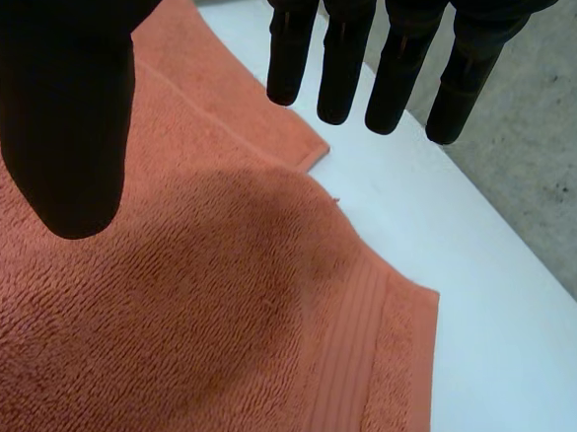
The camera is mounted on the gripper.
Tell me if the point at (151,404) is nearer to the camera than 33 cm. yep
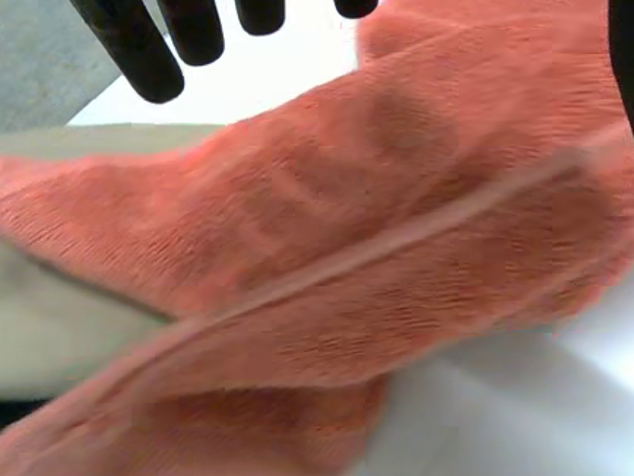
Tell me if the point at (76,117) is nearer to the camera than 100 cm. yep
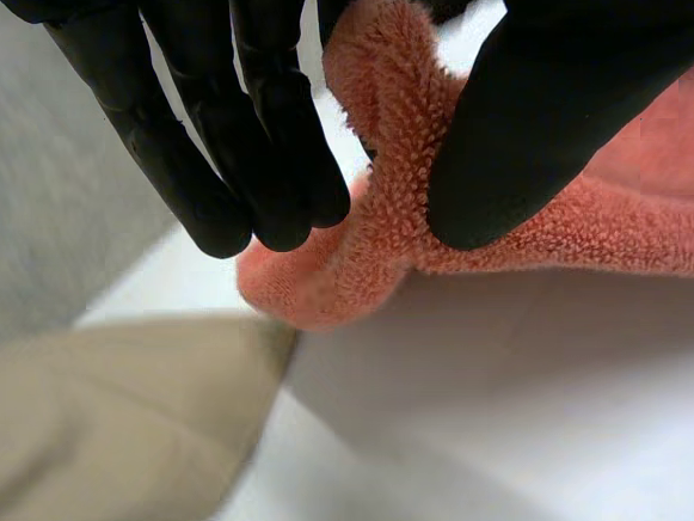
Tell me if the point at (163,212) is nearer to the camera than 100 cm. yep
